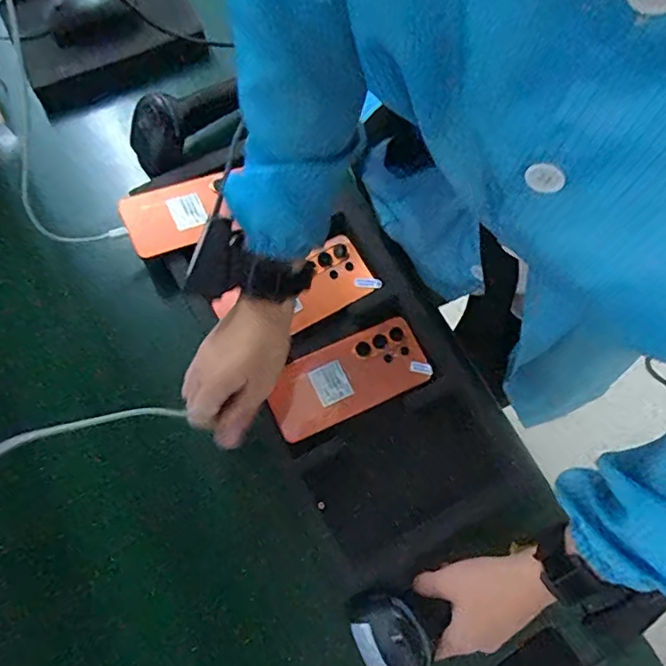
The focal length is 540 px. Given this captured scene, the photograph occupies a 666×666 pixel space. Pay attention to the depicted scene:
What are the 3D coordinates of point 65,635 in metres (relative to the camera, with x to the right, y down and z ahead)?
(-0.220, 0.249, 0.435)

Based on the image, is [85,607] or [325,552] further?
[325,552]

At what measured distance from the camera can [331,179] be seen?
16.33 inches

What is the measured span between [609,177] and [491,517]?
37.3 centimetres

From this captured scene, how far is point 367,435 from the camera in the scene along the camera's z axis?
551 mm

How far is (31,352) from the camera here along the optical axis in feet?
1.822

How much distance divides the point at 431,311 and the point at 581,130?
1.095 feet

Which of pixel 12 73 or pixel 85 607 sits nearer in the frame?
pixel 85 607

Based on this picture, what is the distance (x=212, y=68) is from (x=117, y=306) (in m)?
0.354

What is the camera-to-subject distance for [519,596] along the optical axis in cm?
42.1

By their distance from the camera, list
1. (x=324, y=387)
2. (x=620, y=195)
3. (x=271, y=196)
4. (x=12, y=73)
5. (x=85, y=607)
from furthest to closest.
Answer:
1. (x=12, y=73)
2. (x=324, y=387)
3. (x=85, y=607)
4. (x=271, y=196)
5. (x=620, y=195)

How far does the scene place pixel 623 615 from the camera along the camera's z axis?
1.269 ft

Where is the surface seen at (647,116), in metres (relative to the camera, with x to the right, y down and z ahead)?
(0.132, -0.091, 0.230)

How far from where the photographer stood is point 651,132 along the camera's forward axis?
0.768 ft

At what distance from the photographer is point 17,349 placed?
0.548 metres

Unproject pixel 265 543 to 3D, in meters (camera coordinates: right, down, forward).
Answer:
(-0.065, 0.202, 0.511)

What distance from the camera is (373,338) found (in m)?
0.573

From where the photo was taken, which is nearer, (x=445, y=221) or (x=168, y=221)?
(x=445, y=221)

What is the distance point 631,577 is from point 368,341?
31.0cm

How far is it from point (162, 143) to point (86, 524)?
405mm

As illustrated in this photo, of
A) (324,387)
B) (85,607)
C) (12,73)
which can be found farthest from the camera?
(12,73)

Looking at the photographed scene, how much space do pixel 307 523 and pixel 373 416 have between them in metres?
0.125

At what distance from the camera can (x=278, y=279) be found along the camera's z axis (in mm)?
438
